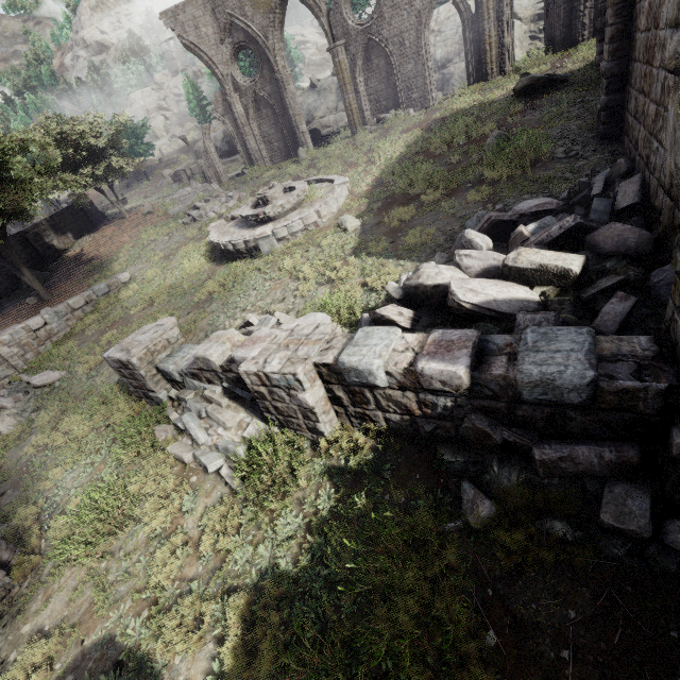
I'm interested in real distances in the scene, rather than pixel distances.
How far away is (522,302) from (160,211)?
26.2 metres

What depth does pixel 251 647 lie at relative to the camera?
3.94 m

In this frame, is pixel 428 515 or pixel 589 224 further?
pixel 589 224

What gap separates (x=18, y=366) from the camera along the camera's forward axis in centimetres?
1335

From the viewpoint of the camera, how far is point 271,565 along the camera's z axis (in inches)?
181

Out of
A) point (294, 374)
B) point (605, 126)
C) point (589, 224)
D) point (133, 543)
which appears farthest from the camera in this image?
point (605, 126)

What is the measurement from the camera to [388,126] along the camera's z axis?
763 inches

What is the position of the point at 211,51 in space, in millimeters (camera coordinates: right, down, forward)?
(-8155, -18374, 21656)

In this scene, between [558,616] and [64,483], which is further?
[64,483]

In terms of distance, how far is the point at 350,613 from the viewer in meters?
3.94

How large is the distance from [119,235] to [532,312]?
1113 inches

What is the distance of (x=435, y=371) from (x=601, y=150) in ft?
28.7

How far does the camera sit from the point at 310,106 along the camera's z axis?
118 ft

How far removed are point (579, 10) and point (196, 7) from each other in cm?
2091

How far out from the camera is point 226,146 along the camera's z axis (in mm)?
44281

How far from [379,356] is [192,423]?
4.21m

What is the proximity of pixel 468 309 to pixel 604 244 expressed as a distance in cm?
226

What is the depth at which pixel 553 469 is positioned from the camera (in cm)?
386

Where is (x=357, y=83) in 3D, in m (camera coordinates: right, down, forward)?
(1.05, -15.31, 20.28)

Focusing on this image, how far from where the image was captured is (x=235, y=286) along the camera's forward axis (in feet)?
38.3

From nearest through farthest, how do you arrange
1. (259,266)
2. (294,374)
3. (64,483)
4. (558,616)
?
(558,616), (294,374), (64,483), (259,266)

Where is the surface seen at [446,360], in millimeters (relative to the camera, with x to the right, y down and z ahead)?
(1259, 244, 4008)

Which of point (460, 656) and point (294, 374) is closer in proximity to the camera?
point (460, 656)
